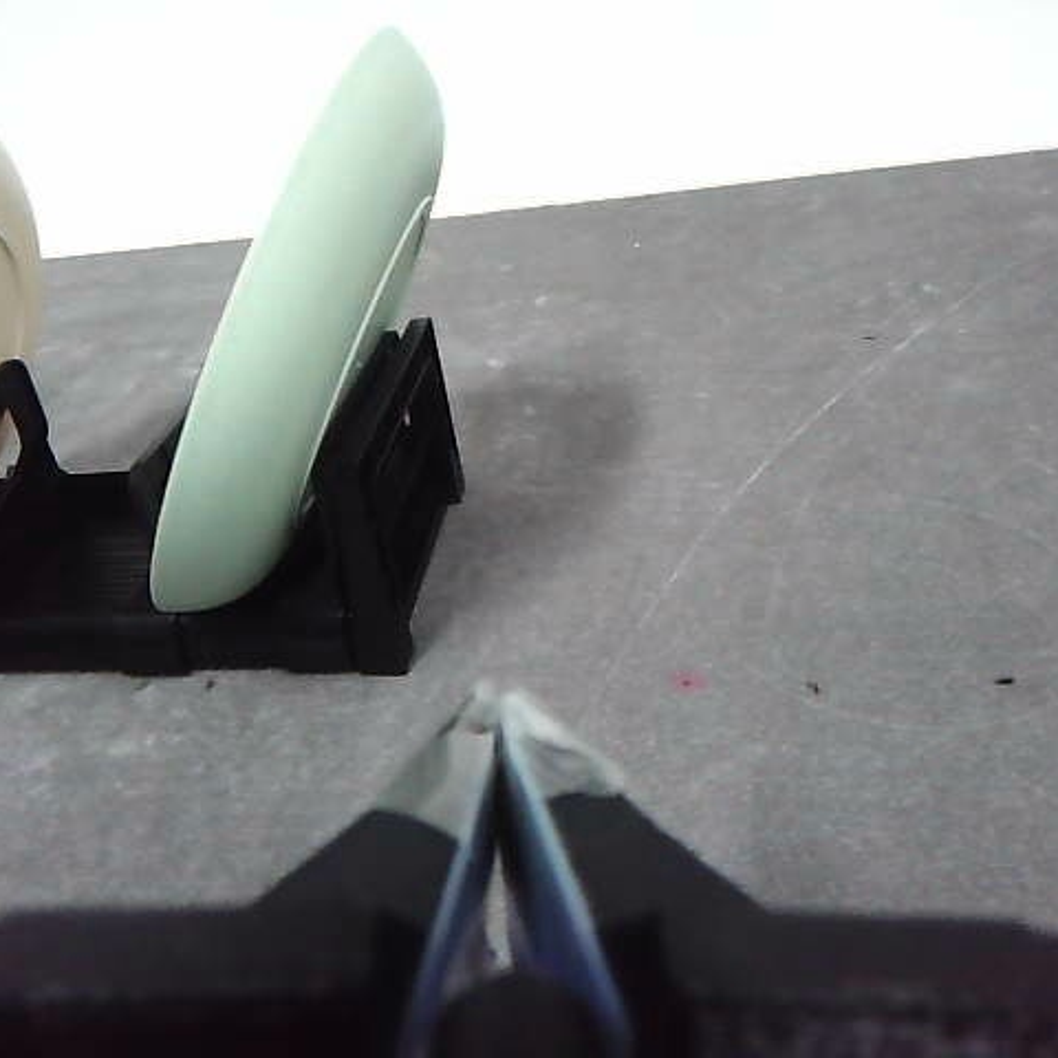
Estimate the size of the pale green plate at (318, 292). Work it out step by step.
True span ~ 17.6 cm
Edge pixels: (166, 608), (427, 69)
Apparent span = sqrt((427 - 166)**2 + (608 - 69)**2) = 599 px
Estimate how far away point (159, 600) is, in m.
0.291
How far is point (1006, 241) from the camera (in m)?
0.549
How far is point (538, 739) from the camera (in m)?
0.114
